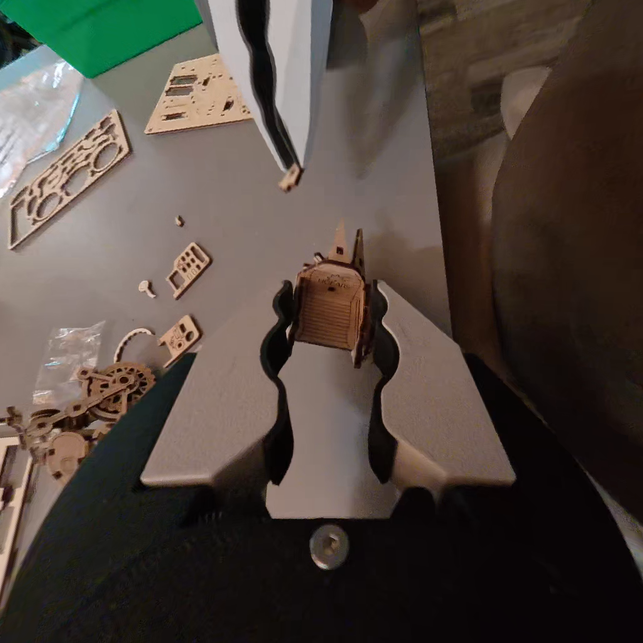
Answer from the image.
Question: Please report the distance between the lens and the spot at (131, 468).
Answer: 2.6 in

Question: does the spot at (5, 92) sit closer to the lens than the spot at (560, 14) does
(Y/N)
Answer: Y

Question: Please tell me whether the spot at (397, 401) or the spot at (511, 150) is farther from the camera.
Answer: the spot at (511, 150)

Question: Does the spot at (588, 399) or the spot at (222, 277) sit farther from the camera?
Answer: the spot at (222, 277)

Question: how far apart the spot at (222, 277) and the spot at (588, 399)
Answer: 8.5 in

